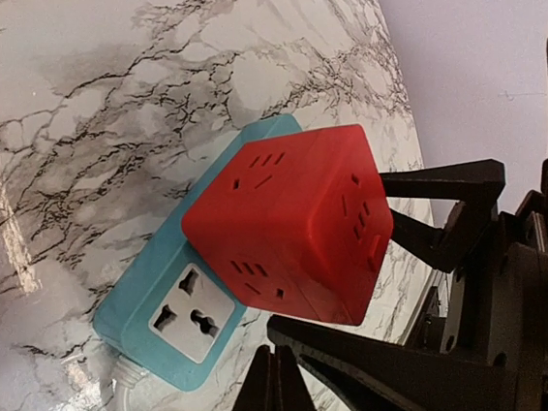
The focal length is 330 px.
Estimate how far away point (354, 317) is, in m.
0.111
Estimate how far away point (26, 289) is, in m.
0.102
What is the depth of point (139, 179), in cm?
14.9
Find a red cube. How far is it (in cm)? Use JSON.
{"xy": [291, 225], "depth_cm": 9.3}
